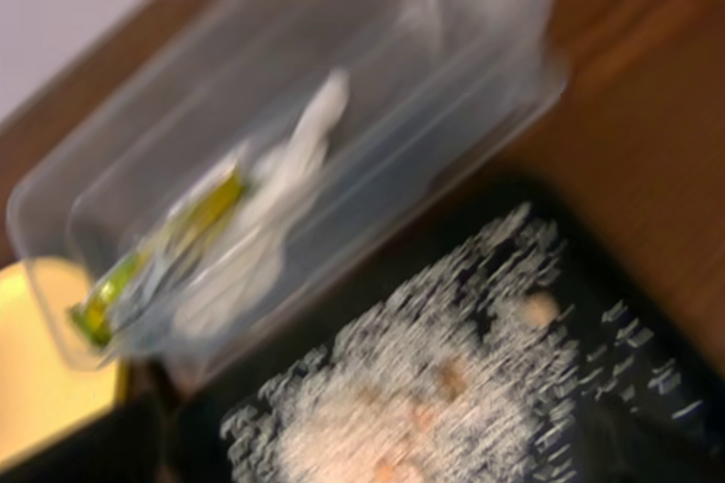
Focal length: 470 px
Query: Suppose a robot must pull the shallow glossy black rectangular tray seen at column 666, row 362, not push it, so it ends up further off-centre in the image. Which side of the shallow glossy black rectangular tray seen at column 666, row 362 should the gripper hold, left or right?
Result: right
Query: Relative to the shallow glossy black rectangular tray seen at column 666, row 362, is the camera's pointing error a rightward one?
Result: no
